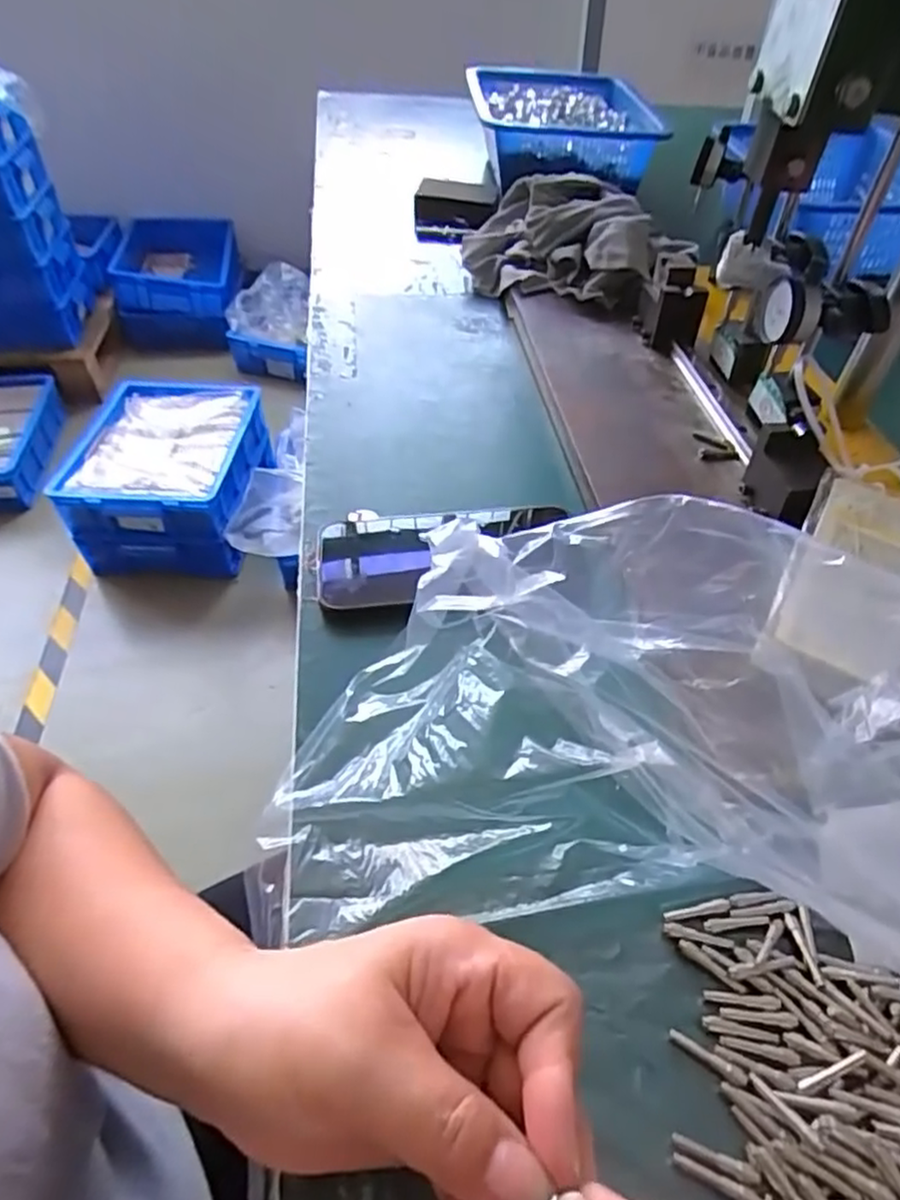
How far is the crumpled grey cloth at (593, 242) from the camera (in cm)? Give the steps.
Opposite edges: (472, 232), (695, 255)
Actual size ~ 22.1 cm
Apparent size = sqrt((695 - 472)**2 + (255 - 232)**2) = 224 px
Focal length ~ 680 px
Distance = focal length * actual size / apparent size = 680 * 22.1 / 224 = 67.1 cm
